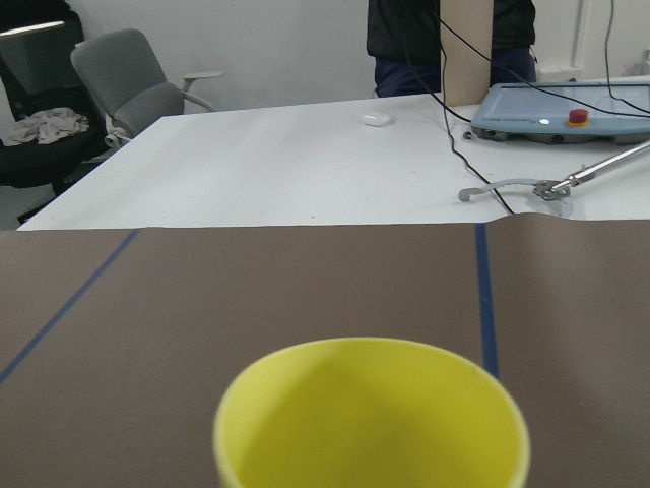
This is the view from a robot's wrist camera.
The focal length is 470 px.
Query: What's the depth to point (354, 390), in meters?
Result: 0.150 meters or so.
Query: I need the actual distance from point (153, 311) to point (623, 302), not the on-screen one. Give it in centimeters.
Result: About 39.7 centimeters.
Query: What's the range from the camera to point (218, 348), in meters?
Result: Roughly 0.390 meters from the viewpoint.
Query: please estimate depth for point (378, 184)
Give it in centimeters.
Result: I'd say 72.4 centimeters.
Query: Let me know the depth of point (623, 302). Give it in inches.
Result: It's 14.3 inches away.
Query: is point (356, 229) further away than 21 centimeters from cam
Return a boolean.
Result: True
